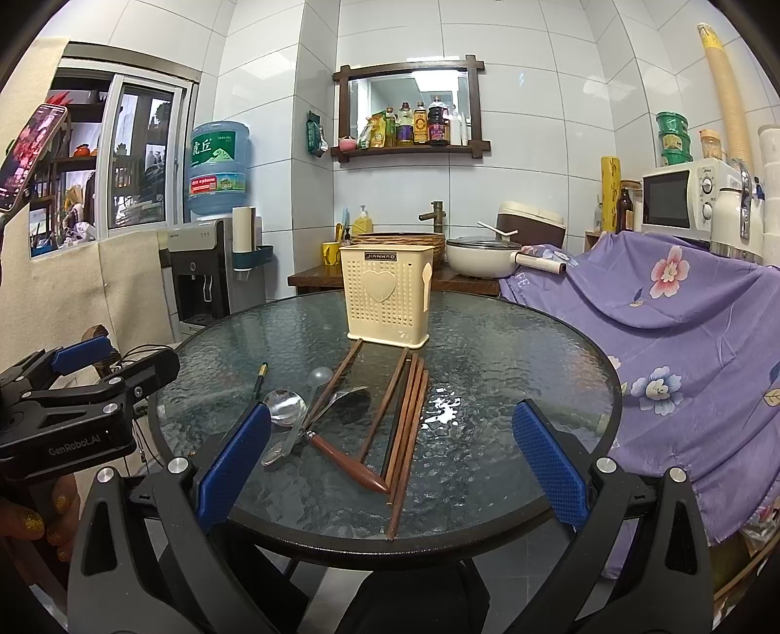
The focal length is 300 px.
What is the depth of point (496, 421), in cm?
29.5
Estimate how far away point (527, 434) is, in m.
0.097
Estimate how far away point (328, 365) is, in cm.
42.7
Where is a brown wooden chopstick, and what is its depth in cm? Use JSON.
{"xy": [399, 368], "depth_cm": 40.3}
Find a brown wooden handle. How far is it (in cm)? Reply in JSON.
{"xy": [356, 469], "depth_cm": 21.5}
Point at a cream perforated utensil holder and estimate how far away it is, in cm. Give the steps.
Pixel: (385, 278)
Opposite edges: (381, 342), (387, 244)
Span in pixels = √((387 - 381)² + (342 - 244)²) = 98 px
Physical span ≈ 16.1 cm
Depth = focal length · physical span / span in pixels = 300 · 16.1 / 98 = 49.3 cm
